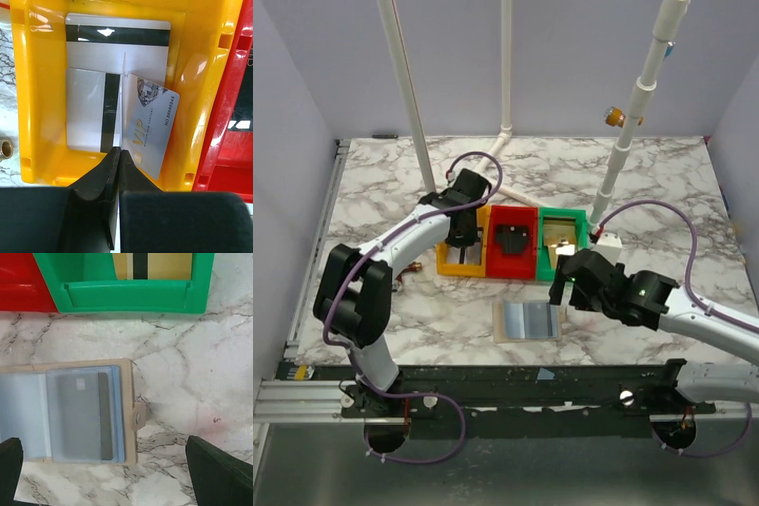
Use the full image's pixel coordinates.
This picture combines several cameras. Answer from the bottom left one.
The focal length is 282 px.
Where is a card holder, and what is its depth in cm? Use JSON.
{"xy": [19, 413], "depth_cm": 29.0}
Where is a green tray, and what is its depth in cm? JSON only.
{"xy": [127, 295], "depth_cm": 21.0}
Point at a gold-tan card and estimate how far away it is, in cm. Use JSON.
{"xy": [159, 253], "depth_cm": 23.0}
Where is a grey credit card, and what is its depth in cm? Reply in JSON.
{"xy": [81, 413], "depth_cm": 27.5}
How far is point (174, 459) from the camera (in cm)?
26.8
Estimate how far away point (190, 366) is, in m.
0.249
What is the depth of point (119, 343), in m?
0.263
